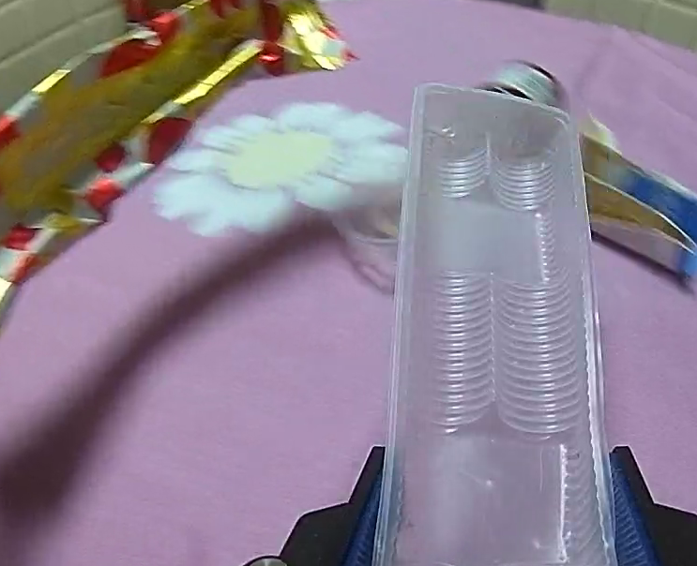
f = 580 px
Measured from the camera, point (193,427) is 20 centimeters away.
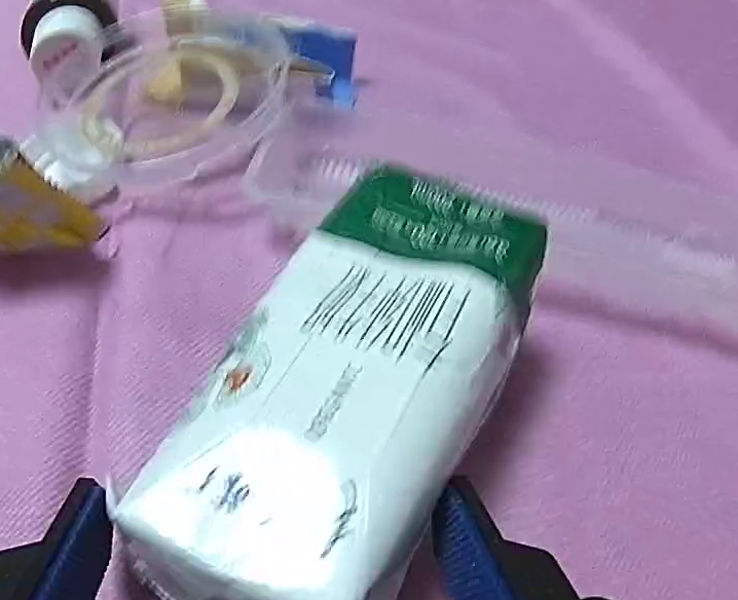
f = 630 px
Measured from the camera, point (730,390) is 17 centimeters away.
